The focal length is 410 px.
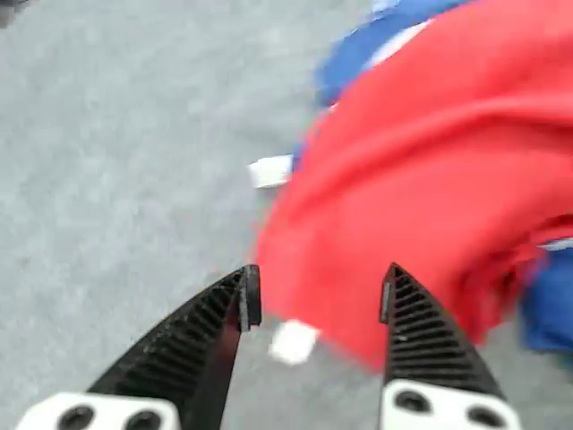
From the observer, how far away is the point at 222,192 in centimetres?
22.6

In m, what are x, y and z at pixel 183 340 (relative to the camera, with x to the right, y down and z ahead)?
(-0.021, 0.031, 0.096)

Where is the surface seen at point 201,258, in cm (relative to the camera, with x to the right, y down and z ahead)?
(-4.0, 2.7, 22.8)

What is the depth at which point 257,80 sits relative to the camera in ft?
0.72

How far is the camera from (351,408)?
21.9 cm

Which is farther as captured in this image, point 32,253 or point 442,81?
point 32,253

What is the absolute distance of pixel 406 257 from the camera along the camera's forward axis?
17.3 cm

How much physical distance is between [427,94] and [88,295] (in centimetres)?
20.8

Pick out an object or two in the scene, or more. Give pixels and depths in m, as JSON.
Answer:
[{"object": "red shirt", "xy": [430, 179], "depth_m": 0.171}, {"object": "blue shirt", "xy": [345, 58], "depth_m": 0.197}]

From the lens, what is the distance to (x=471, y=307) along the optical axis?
0.17 meters

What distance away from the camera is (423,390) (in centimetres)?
7.5

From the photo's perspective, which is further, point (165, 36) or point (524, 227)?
point (165, 36)

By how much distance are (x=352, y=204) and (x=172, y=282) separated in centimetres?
11.3

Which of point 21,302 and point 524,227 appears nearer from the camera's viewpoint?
point 524,227

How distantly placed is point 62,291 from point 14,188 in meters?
0.07

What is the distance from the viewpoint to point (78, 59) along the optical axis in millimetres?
232

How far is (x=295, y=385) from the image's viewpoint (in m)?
0.22

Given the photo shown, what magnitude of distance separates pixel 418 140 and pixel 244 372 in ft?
0.50
